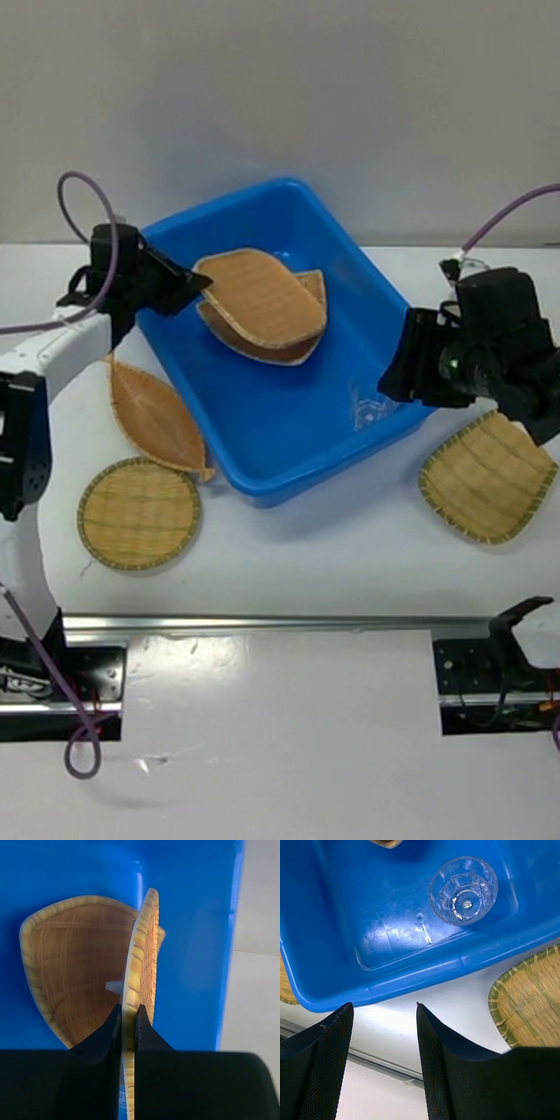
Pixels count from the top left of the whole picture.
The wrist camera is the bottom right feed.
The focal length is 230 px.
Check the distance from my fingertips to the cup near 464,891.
28.6 cm
